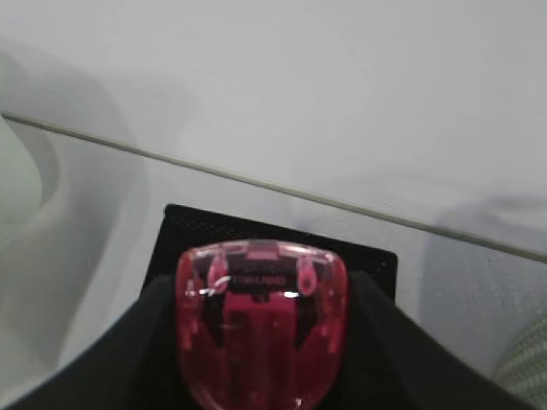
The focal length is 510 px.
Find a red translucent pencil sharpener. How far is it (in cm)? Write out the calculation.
Position in the image: (261, 332)
Edges: (176, 333), (344, 333)
Size in pixels = 344 − 176 = 168 px
Real size ≈ 3.5 cm
Depth = focal length × real size ÷ size in pixels = 510 × 3.5 ÷ 168 = 10.6 cm
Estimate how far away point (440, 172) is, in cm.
29.9
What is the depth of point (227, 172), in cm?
28.6
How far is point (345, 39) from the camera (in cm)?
34.0
